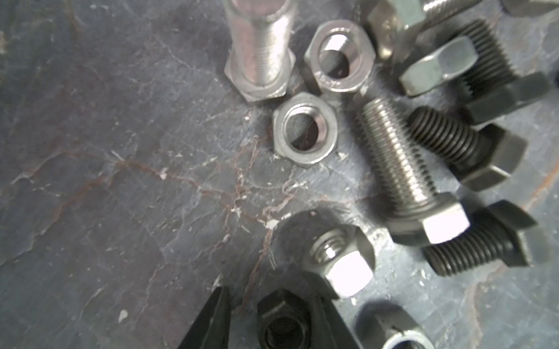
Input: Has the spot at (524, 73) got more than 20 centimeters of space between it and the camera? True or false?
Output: False
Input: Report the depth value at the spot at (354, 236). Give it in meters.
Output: 0.083 meters
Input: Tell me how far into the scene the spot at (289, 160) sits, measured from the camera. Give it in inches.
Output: 3.4 inches
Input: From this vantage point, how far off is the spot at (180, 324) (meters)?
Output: 0.097 meters
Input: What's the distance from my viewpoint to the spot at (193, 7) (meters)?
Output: 0.090 meters
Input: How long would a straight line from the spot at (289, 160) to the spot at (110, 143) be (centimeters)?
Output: 7.2 centimeters
